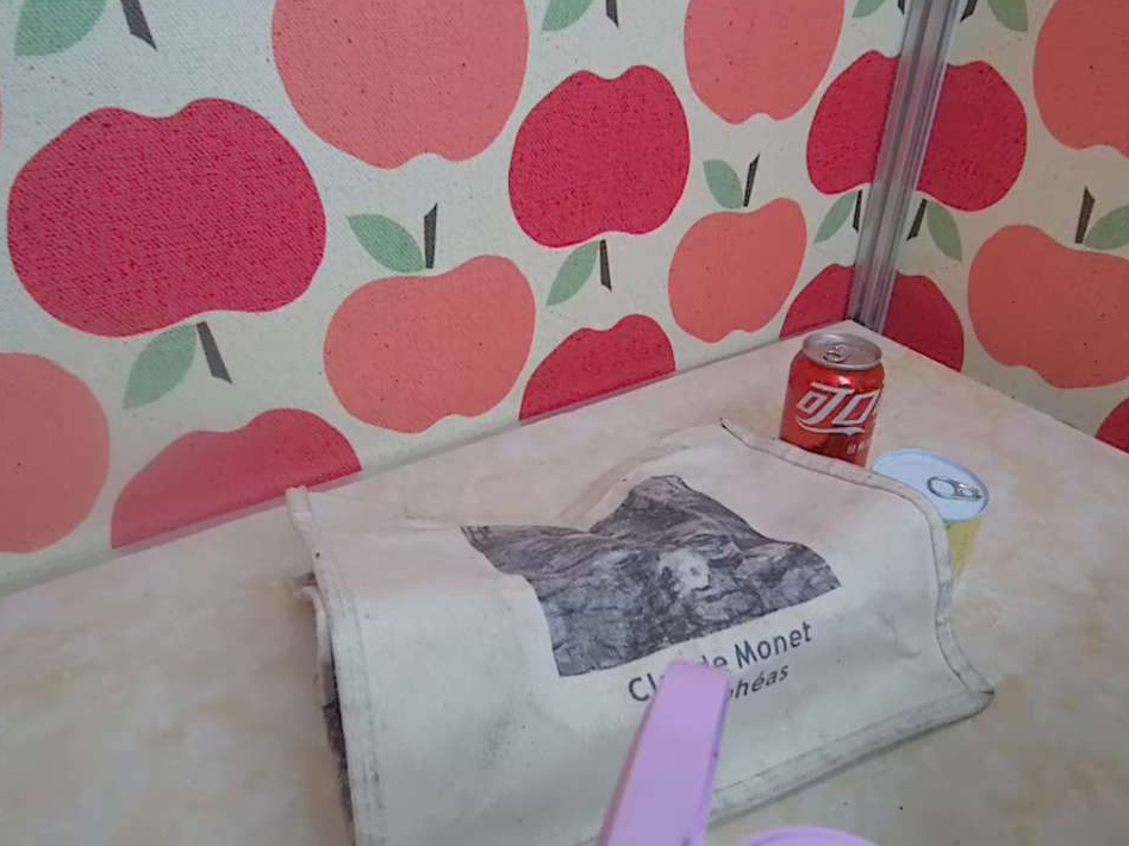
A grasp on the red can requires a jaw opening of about 6.1 cm.
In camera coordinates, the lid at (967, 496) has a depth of 52.4 cm.
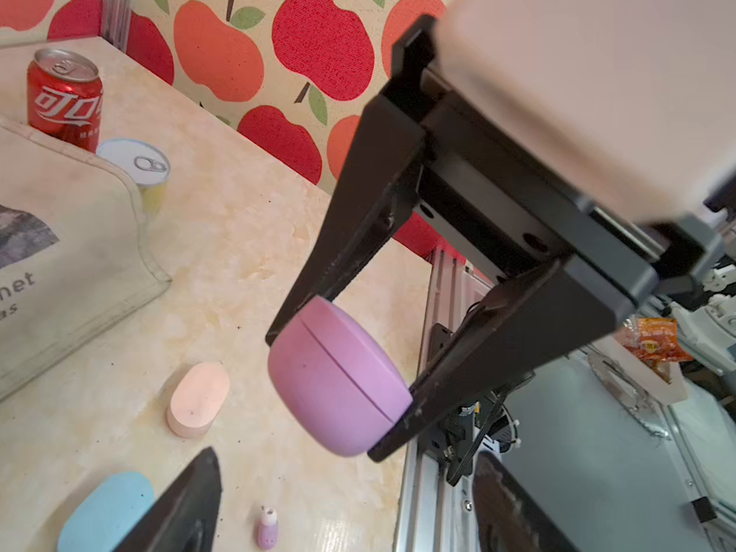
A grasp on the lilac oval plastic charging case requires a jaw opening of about 3.7 cm.
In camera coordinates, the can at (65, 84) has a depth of 38.5 cm.
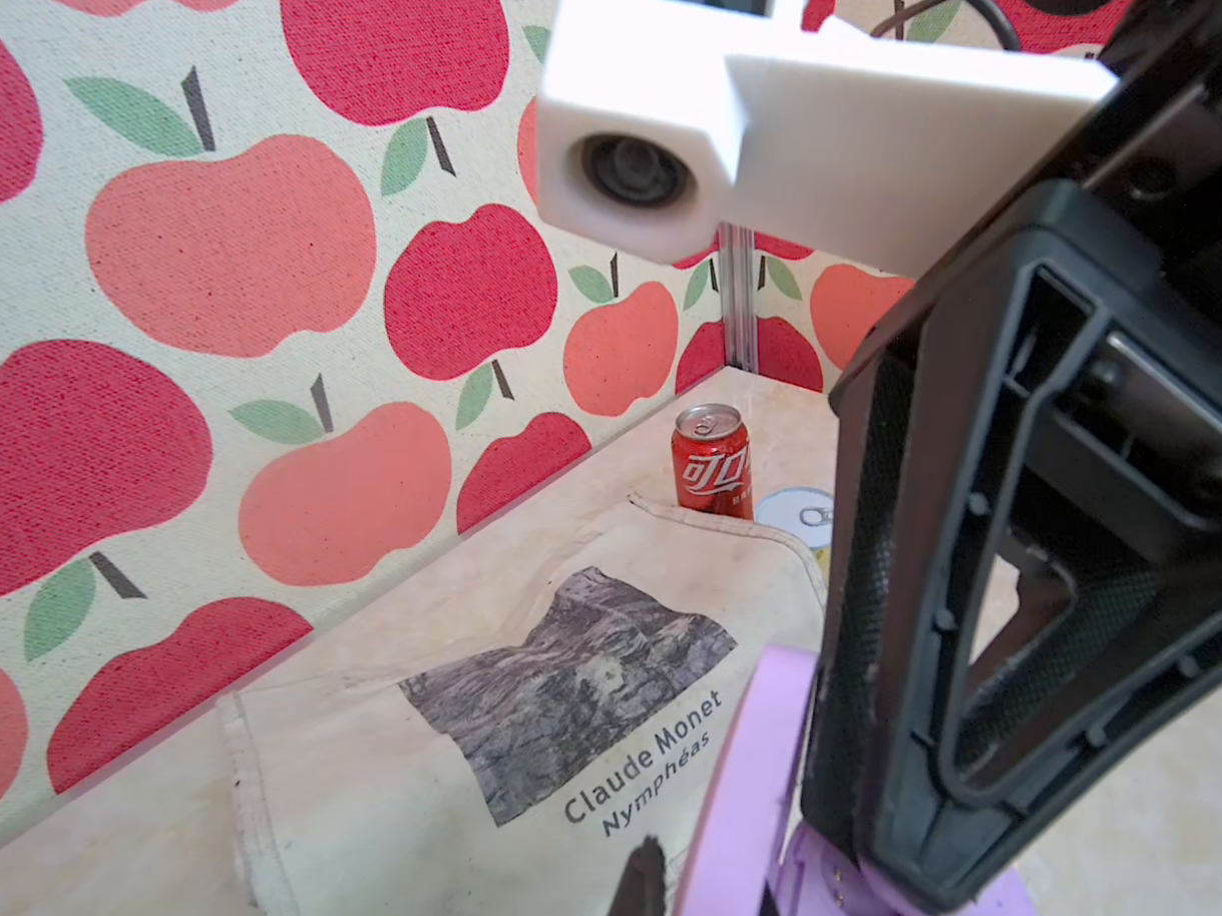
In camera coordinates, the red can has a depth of 53.2 cm.
